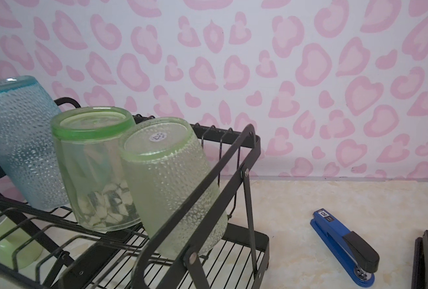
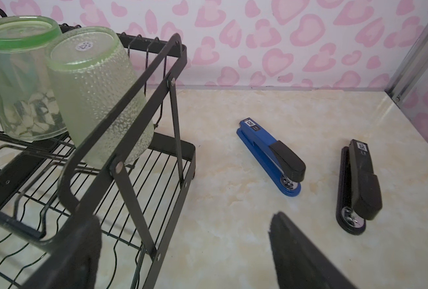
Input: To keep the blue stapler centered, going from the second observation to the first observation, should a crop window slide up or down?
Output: down
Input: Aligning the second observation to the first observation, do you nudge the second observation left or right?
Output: right
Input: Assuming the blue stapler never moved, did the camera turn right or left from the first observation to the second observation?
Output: right
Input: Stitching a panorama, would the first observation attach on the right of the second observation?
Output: no
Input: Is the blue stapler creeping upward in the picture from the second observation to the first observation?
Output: no
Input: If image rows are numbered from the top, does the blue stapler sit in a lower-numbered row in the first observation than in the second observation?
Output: no
